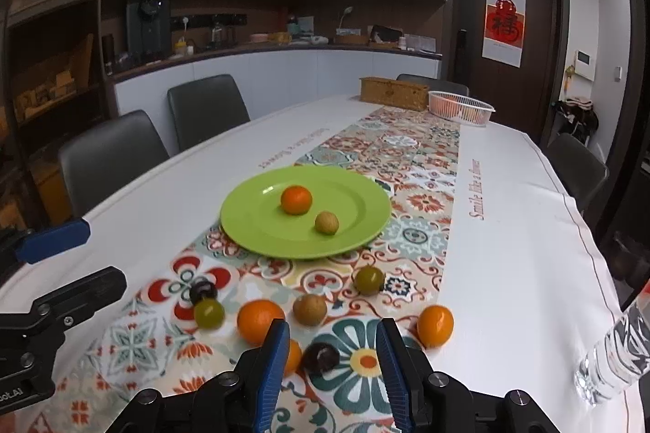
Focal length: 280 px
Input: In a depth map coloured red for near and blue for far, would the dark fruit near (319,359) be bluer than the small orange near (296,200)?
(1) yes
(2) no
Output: 2
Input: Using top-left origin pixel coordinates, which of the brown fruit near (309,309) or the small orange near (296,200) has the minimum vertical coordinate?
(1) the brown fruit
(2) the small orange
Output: 2
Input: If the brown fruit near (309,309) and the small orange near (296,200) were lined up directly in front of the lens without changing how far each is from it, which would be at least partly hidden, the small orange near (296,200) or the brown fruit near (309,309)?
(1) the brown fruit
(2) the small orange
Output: 2
